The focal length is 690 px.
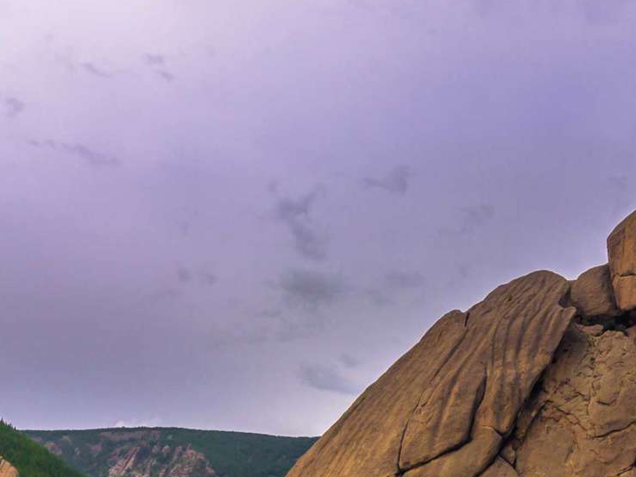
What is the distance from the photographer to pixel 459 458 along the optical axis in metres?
68.0

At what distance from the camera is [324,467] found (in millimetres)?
76109

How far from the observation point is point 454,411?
71.1 metres

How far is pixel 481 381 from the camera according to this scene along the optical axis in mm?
73207

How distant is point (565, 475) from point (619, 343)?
17.2 m

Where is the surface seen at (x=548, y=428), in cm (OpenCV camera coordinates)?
(2499, 2063, 7072)

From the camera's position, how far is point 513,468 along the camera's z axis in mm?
68381

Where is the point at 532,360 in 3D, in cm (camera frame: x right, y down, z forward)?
(2411, 1377, 7378)

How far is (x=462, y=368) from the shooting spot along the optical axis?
2966 inches

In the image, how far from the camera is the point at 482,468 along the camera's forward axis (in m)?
67.8

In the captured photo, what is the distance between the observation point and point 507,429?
70.0 m

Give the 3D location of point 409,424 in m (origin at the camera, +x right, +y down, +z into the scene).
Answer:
(10.12, 20.24, 71.99)

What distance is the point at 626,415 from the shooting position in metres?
68.8
